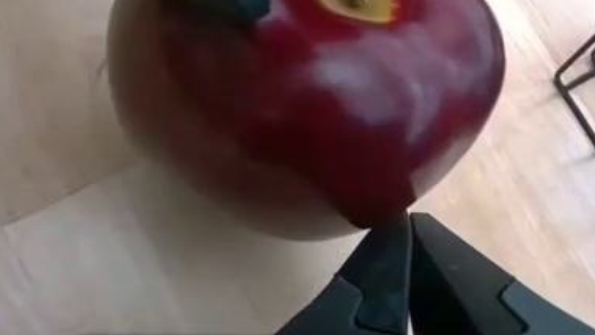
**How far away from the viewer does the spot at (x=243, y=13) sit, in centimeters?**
6.7 centimeters

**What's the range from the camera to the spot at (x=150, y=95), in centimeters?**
8.5 centimeters

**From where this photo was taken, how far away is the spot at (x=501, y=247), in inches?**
6.3 inches

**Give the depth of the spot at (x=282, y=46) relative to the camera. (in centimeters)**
7.4 centimeters

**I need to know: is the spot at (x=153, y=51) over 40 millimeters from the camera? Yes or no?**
Yes

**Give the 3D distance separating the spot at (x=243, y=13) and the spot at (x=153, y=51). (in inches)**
0.8 inches

